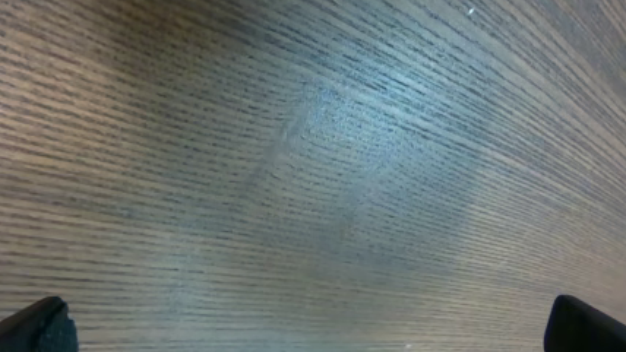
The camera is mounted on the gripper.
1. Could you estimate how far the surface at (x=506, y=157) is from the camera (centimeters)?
Estimated at 17.4cm.
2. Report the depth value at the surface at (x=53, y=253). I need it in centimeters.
I'd say 11.4cm.
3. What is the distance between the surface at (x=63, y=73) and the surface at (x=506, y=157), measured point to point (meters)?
Straight line: 0.147m.
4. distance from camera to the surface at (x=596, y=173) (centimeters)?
The surface at (x=596, y=173) sits about 21.3cm away.
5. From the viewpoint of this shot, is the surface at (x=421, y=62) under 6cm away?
No.
